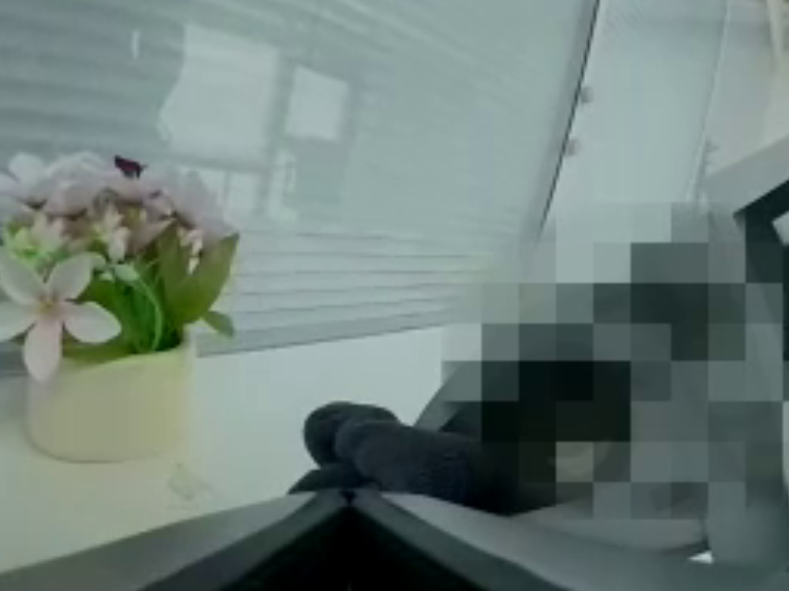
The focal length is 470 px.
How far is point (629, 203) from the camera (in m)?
1.03
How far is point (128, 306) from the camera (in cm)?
29.4
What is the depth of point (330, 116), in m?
0.48
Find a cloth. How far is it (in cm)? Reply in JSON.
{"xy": [396, 449], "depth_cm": 14.1}
